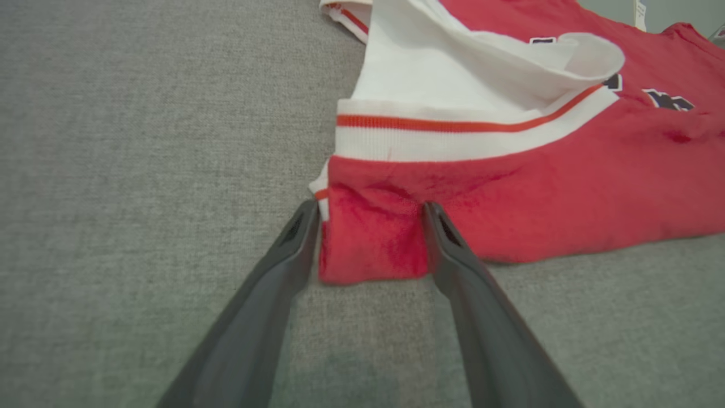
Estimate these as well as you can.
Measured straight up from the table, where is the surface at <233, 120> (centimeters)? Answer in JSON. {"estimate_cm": 0.0}
